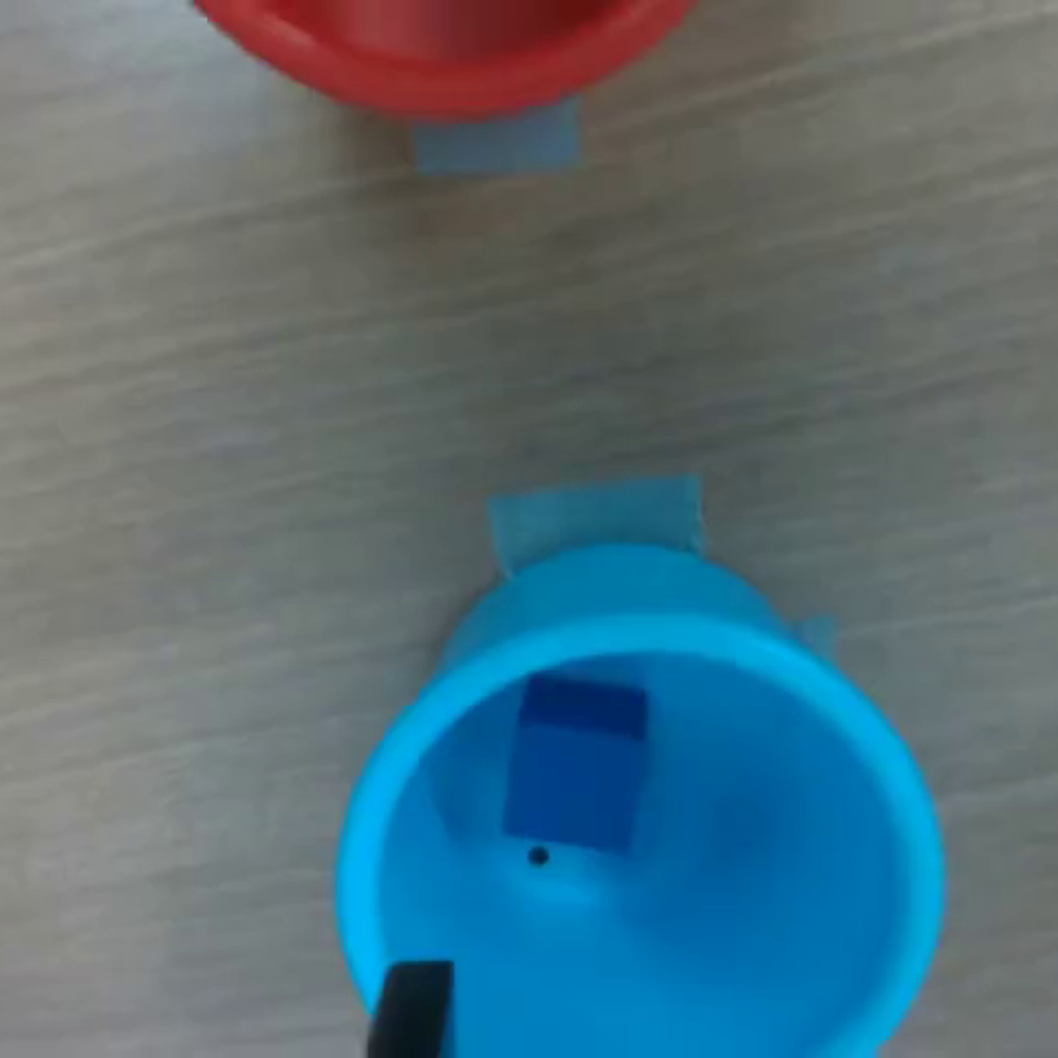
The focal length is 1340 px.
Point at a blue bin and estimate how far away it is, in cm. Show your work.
Position in the image: (869, 882)
Opposite edges: (351, 801), (931, 801)
Size in pixels = 931 − 351 = 580 px
Actual size ≈ 9.3 cm
Distance from the camera = focal length × actual size / size in pixels = 1340 × 9.3 / 580 = 21.5 cm
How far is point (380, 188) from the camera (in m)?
0.26
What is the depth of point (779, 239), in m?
0.27
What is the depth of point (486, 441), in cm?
27.7
